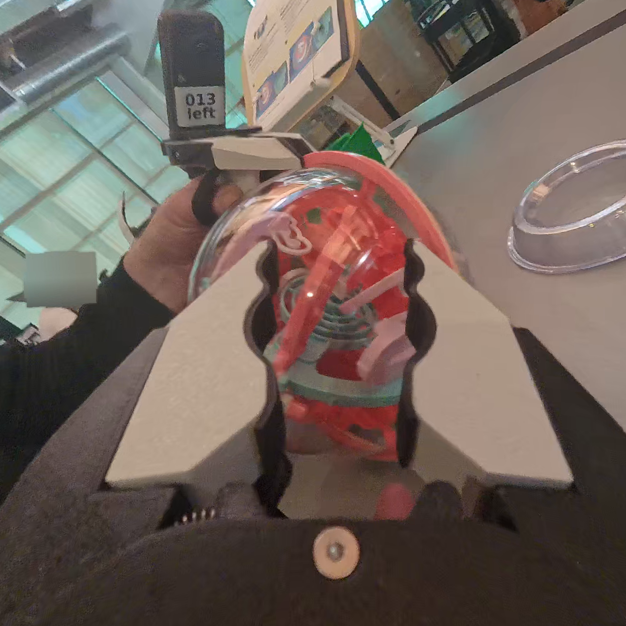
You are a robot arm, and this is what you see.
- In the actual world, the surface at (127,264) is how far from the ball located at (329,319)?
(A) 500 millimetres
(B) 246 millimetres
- B
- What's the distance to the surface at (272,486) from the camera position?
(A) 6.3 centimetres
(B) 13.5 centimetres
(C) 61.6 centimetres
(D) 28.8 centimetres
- D
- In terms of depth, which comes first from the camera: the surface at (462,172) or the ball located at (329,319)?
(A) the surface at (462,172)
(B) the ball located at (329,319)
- B
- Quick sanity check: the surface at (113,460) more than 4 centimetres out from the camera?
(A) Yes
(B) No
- A
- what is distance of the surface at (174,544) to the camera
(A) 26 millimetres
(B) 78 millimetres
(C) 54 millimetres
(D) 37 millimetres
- C
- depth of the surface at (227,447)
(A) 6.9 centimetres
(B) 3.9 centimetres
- A
